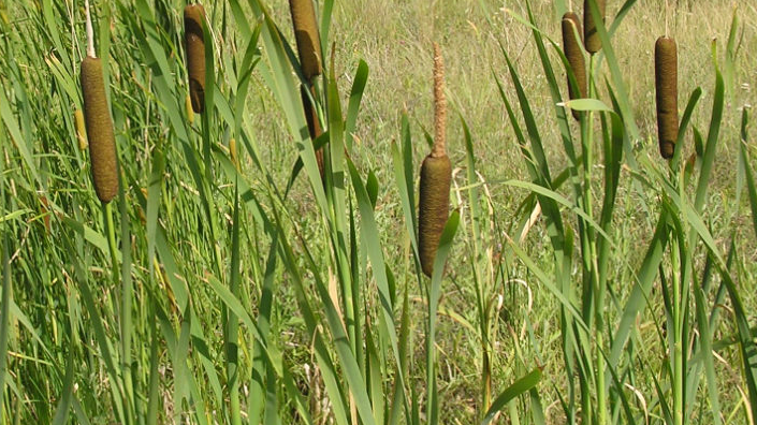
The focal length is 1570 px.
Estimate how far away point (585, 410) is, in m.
1.824
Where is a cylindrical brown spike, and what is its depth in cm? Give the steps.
Pixel: (99, 131)
Edges: (89, 56), (107, 203)
Apparent size = sqrt((107 - 89)^2 + (203 - 56)^2) = 148 px
Actual size: about 15.0 cm
Depth = focal length * actual size / apparent size = 1570 * 15.0 / 148 = 159.1 cm
